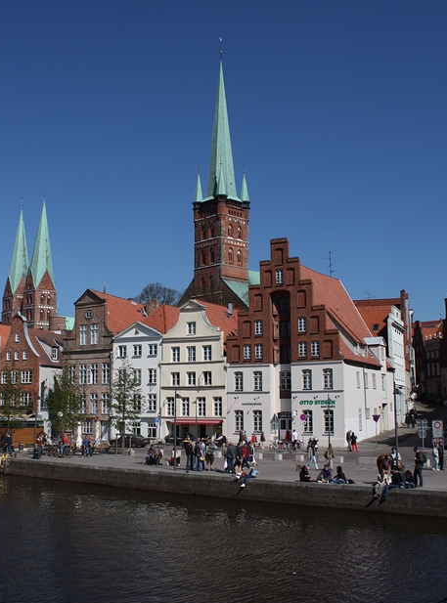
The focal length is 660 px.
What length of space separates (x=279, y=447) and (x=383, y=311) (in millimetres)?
30895

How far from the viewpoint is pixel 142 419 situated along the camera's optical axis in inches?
2444

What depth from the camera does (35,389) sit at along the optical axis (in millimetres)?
67928

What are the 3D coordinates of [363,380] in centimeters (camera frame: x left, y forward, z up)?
(-1235, 5840, -701)

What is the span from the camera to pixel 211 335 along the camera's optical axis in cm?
5994

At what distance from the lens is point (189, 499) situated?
34911mm

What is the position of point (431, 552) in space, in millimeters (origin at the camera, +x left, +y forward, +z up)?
(-7472, 23705, -9023)

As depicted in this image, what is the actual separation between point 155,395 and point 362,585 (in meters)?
43.1

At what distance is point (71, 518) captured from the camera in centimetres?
3106

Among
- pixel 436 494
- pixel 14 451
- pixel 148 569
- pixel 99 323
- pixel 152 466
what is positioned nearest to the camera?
pixel 148 569

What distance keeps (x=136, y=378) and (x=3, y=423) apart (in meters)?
13.2

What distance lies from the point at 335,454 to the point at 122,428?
54.5 feet

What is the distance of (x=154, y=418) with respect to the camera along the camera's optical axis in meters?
61.5

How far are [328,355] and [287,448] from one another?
26.8 ft

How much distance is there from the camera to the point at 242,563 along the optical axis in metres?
22.7

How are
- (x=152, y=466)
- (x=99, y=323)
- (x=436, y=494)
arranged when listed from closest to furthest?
(x=436, y=494) < (x=152, y=466) < (x=99, y=323)

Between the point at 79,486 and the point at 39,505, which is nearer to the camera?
the point at 39,505

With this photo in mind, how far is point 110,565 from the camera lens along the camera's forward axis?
74.7 feet

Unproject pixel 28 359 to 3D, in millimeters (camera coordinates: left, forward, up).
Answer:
(20633, 69749, -6133)

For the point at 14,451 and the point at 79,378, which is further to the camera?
the point at 79,378

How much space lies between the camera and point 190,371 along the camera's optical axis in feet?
199

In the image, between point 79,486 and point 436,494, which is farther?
point 79,486

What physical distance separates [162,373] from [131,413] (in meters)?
9.05
